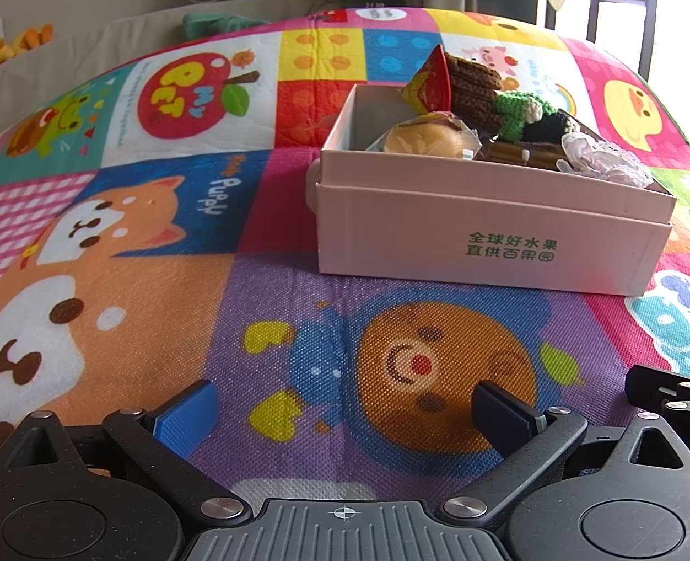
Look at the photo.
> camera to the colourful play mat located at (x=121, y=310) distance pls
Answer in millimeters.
It's 196mm away.
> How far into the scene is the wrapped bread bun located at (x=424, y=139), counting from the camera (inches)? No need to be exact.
Roughly 9in from the viewpoint.
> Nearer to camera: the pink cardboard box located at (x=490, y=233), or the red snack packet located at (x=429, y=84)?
the pink cardboard box
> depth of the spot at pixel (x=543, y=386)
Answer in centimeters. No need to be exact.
Estimated at 16cm.
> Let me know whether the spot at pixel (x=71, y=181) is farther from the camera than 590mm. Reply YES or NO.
NO
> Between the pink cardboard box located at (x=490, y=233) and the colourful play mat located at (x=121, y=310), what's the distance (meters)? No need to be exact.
They're about 0.19m apart.
